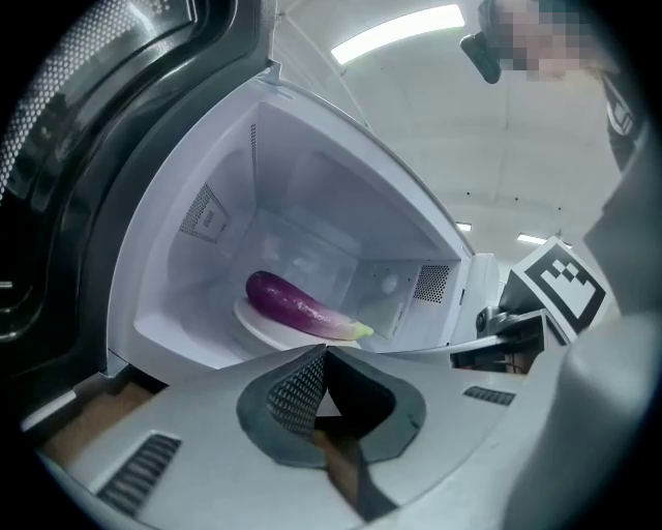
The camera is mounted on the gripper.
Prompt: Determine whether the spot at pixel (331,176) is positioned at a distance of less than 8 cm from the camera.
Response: no

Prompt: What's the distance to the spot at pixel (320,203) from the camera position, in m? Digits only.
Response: 0.221

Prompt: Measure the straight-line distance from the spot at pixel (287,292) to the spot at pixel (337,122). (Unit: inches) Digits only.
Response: 6.4

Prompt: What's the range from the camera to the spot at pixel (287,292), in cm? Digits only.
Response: 15.8

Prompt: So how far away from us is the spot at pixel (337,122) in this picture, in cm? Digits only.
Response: 9.9

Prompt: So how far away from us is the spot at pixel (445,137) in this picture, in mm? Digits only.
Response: 1779

